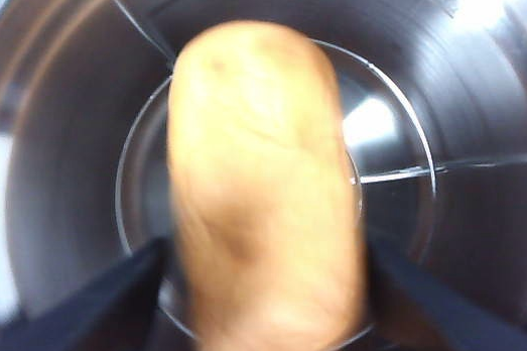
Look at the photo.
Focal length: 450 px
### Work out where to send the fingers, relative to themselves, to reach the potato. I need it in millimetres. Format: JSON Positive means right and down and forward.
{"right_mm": 0, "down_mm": -23, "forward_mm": -13}

